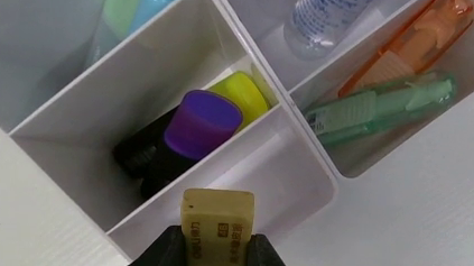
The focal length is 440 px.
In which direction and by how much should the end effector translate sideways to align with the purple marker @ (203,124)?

7 millimetres left

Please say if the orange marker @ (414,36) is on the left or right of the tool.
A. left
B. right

B. right

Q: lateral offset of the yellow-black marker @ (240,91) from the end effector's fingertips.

8 millimetres right

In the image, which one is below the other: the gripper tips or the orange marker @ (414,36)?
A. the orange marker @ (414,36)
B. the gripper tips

B. the gripper tips

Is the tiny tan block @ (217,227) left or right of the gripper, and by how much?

1 millimetre right

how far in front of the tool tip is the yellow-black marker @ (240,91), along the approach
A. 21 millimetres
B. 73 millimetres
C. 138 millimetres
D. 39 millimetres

B. 73 millimetres

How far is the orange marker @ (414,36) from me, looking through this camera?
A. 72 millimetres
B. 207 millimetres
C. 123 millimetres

B. 207 millimetres

